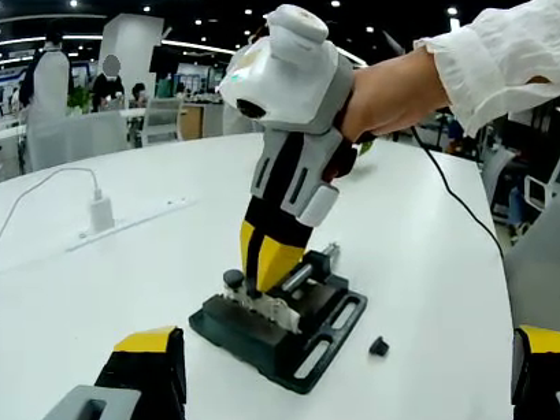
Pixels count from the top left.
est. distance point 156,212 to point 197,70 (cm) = 638
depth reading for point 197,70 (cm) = 582
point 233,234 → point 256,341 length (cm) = 26
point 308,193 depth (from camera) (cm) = 20
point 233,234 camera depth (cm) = 46
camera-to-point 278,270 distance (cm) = 22
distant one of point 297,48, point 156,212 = point 156,212
